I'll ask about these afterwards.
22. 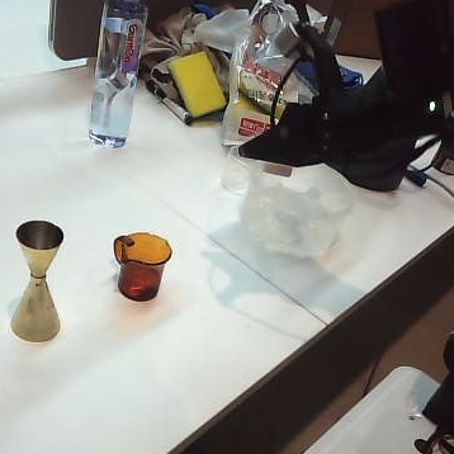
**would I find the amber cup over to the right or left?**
left

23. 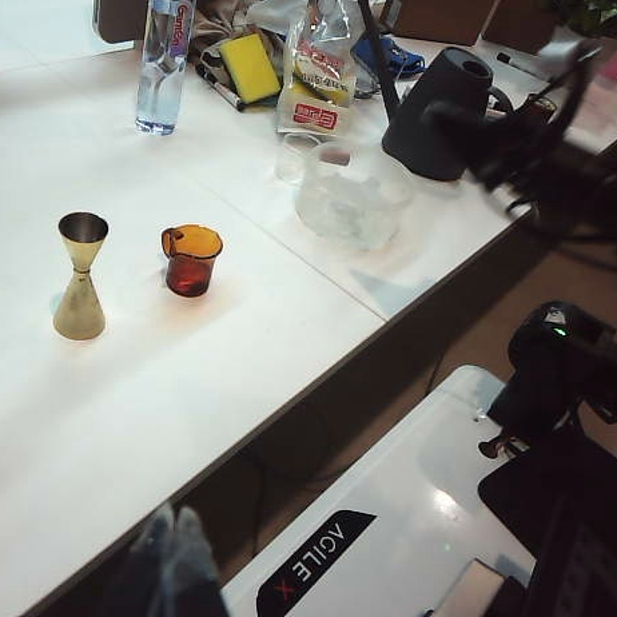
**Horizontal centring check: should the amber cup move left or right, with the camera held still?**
right

